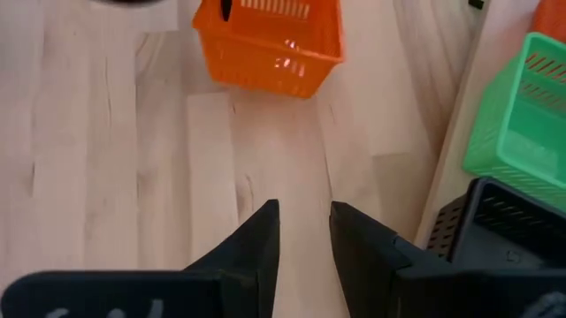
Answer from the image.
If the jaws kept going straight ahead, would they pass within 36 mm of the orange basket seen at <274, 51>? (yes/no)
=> no
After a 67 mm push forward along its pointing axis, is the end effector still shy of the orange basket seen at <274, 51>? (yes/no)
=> yes
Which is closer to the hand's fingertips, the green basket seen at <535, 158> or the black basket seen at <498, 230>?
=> black basket
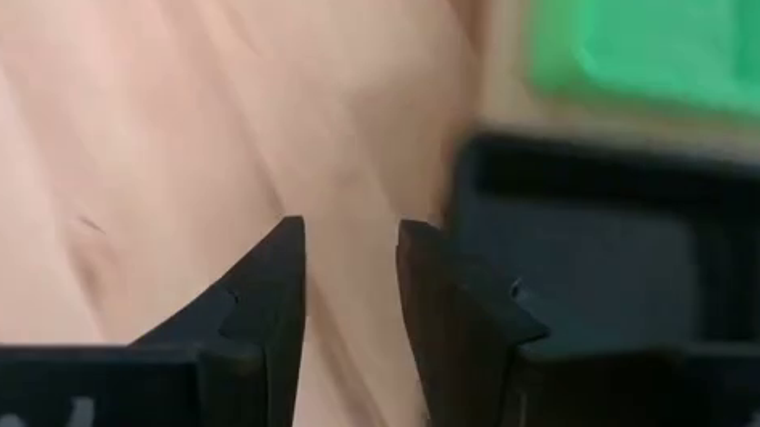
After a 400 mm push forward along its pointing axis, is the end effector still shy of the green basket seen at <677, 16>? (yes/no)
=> no
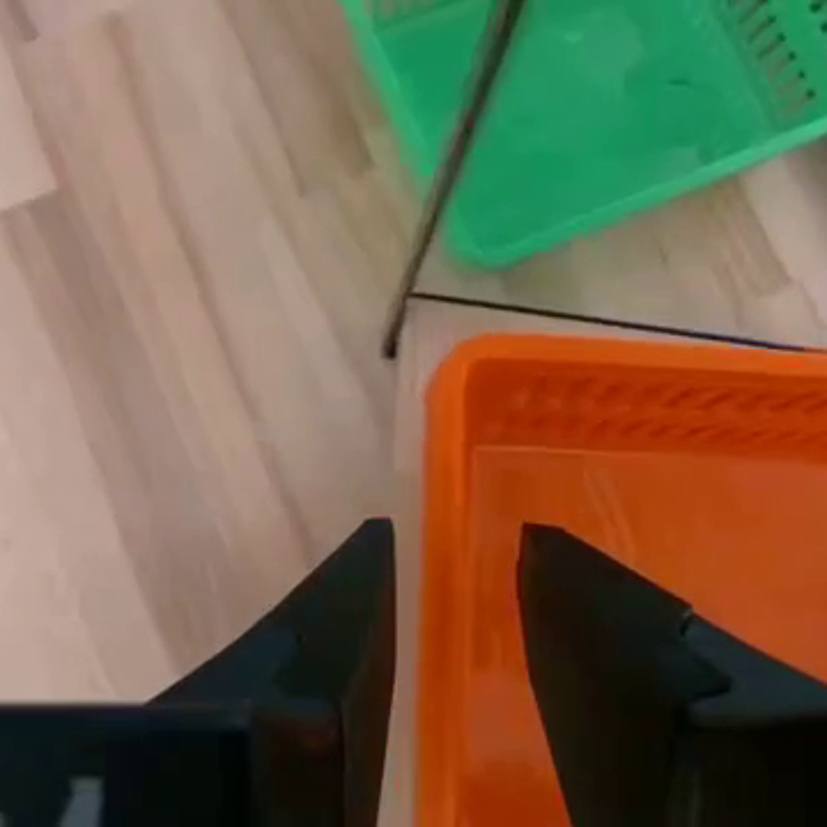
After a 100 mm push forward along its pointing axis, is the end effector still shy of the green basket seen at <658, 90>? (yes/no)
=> yes
